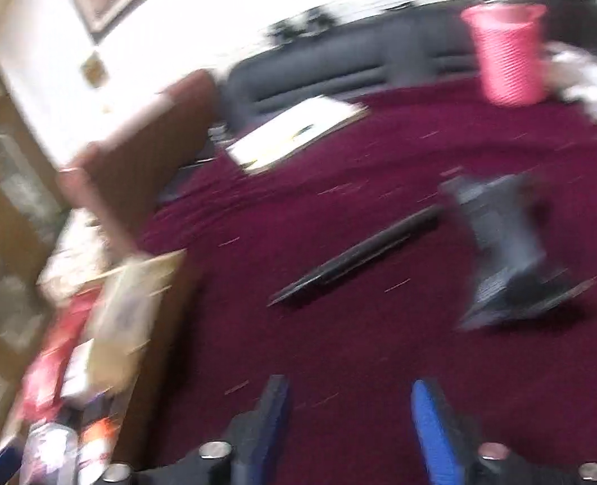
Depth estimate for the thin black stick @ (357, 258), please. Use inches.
10.4 inches.
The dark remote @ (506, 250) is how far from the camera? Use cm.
Looks like 17.2 centimetres.
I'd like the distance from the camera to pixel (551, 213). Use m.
It's about 0.222 metres away.
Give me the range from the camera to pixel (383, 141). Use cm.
It's about 42.2 centimetres away.
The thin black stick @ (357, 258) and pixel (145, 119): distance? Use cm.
About 146.2 centimetres, straight-line.
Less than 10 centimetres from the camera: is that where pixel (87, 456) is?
No
